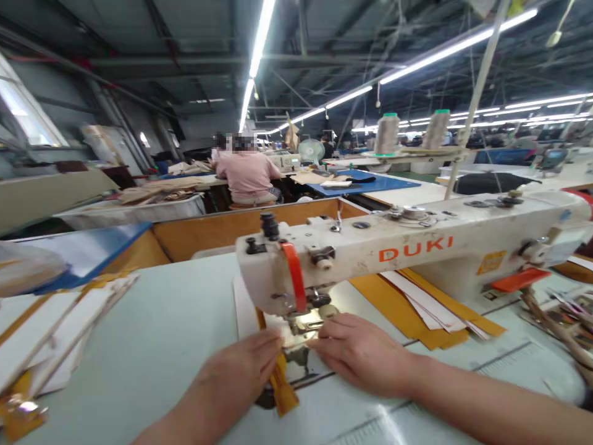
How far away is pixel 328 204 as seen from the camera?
3.549ft

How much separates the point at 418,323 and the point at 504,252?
194mm

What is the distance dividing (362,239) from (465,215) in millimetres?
159

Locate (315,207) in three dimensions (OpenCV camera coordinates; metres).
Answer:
(0.106, -0.107, 1.066)

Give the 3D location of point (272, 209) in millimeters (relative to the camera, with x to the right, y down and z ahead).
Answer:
(-117, -87, 1034)

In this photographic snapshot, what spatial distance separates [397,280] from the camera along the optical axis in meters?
0.366

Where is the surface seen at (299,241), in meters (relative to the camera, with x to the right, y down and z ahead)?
(0.004, 0.027, 0.219)

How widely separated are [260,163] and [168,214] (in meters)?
0.769

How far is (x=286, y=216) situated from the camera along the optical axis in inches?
41.30

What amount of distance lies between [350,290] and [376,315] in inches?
2.88

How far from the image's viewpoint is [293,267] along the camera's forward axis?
167mm

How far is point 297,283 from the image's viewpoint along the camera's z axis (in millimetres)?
171

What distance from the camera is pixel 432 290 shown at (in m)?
0.331

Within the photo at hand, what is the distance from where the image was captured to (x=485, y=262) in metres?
0.278

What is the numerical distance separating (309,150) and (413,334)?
7.836 ft

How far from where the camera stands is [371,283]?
0.383 metres

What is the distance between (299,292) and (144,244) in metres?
0.986

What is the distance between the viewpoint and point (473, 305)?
32.0 centimetres
